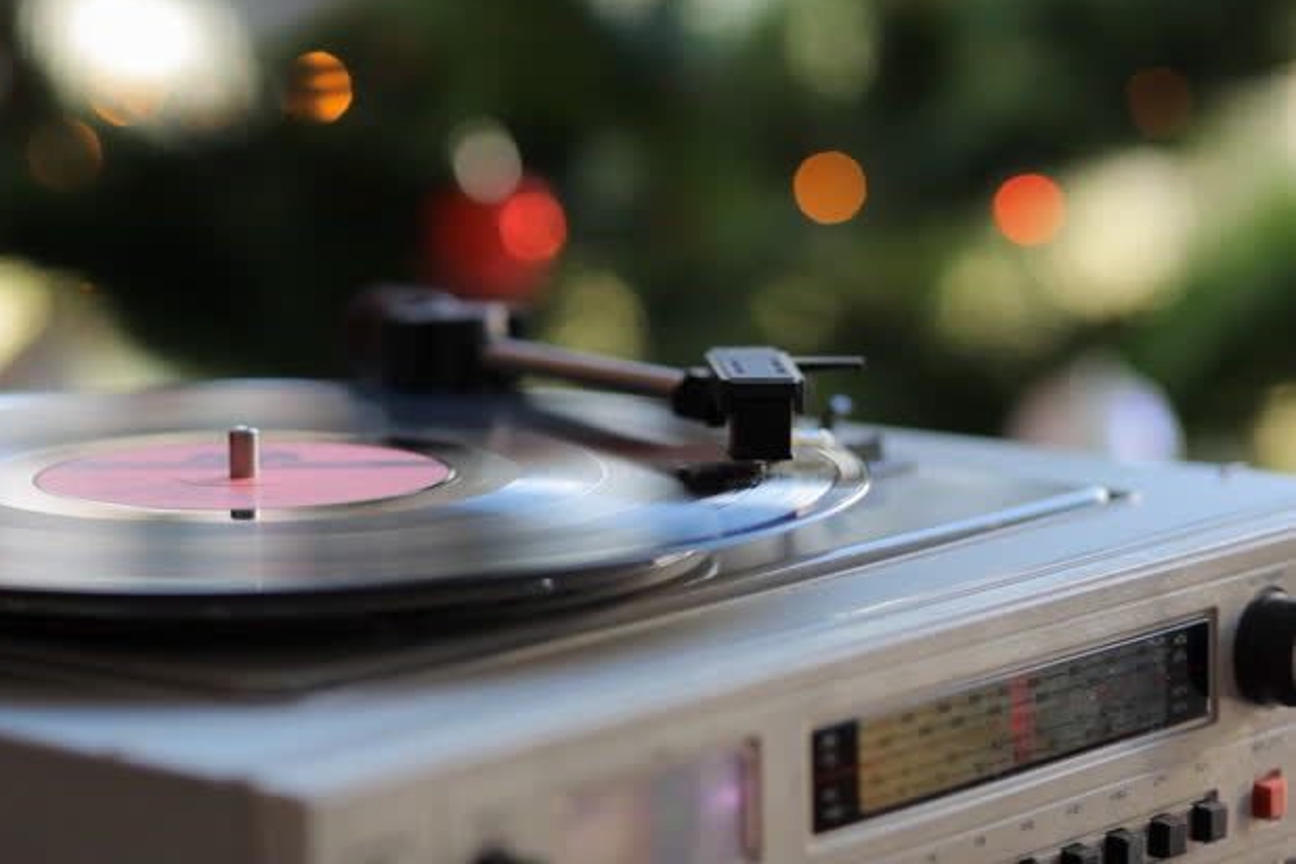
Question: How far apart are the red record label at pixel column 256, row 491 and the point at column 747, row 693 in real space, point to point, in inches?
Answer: Roughly 5.9 in.

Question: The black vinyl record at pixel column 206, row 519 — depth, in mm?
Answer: Roughly 686 mm.

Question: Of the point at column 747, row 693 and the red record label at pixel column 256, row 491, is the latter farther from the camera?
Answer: Yes.

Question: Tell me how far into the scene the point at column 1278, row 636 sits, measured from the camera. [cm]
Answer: Roughly 70.5 cm.

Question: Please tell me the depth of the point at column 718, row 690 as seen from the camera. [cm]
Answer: Roughly 61.4 cm.

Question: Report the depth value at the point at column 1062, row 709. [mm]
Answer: Roughly 675 mm.

